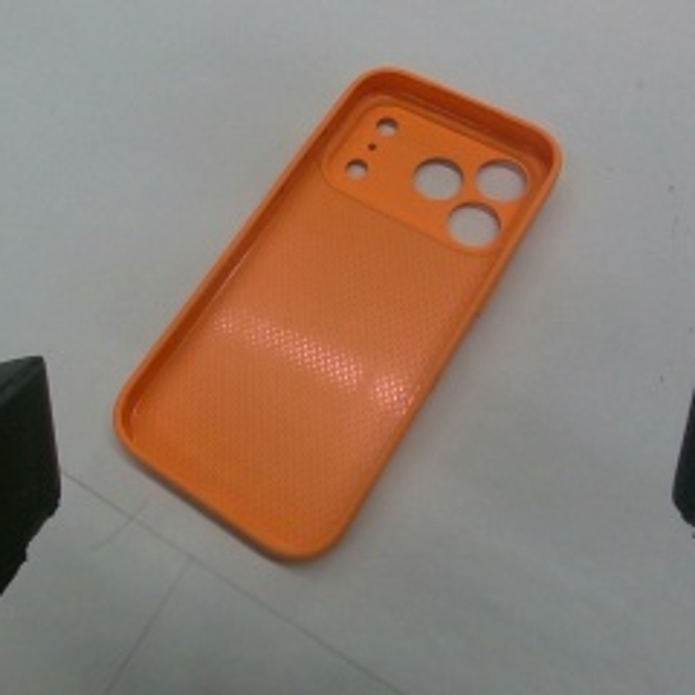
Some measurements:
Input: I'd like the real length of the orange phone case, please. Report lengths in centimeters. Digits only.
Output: 15.7
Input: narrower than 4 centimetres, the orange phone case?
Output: No.
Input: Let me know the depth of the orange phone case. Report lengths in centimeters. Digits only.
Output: 19.8
